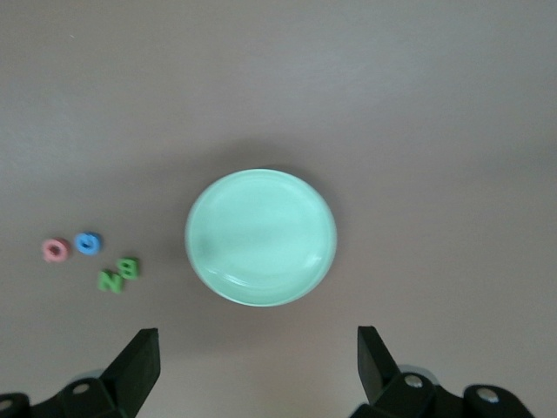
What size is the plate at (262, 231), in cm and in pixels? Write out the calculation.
True size ≈ 20.2 cm
Edge pixels: (185, 237), (336, 237)
Apparent size = 336 - 185 = 151 px
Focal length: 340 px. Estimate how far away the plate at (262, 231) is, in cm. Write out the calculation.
Depth = focal length * true size / apparent size = 340 * 20.2 / 151 = 45.5 cm
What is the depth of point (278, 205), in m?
0.464
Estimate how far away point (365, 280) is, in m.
0.499
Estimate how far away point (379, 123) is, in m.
0.437
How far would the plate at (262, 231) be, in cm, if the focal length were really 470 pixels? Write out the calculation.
Depth = focal length * true size / apparent size = 470 * 20.2 / 151 = 62.9 cm
